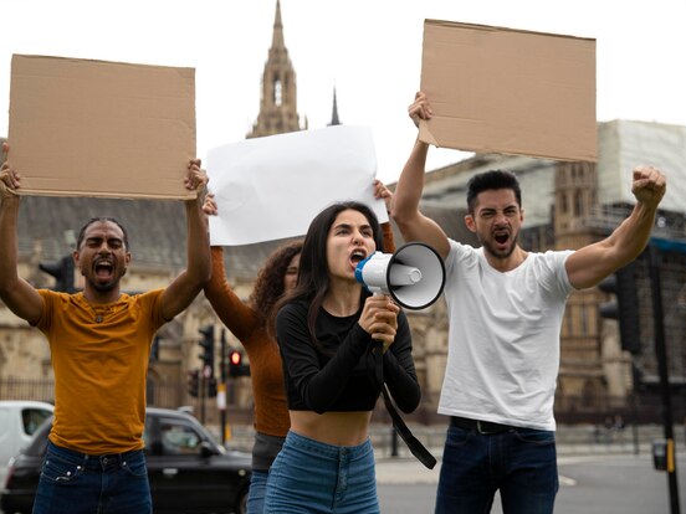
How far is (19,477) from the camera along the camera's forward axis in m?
9.40

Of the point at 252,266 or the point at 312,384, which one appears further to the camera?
the point at 252,266

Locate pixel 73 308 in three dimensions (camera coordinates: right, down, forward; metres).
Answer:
(-1.03, 0.20, 3.52)

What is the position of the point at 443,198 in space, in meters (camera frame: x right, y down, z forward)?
(7.79, -4.60, 72.33)

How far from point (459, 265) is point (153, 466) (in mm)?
7639

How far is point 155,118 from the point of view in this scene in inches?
145

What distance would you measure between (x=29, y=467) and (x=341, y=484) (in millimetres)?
7546

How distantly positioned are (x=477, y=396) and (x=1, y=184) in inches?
75.5

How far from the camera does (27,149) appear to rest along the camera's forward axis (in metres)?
3.55

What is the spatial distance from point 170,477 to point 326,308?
8.15 m

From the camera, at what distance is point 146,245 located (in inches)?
2120

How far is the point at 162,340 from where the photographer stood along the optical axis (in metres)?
48.8

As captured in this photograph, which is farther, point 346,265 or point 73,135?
point 73,135

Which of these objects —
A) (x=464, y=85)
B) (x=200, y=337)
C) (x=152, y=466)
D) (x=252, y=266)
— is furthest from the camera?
(x=252, y=266)

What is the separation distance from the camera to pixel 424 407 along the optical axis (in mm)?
52294

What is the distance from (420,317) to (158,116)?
2266 inches

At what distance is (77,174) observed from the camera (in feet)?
11.7

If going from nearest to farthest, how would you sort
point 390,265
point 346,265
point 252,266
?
1. point 390,265
2. point 346,265
3. point 252,266

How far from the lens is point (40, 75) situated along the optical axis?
11.9 ft

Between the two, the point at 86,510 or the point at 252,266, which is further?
the point at 252,266

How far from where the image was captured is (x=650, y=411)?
58688 millimetres

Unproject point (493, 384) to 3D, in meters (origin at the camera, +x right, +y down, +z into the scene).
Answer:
(0.55, 0.47, 3.40)

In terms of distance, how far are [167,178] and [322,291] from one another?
1.06 m
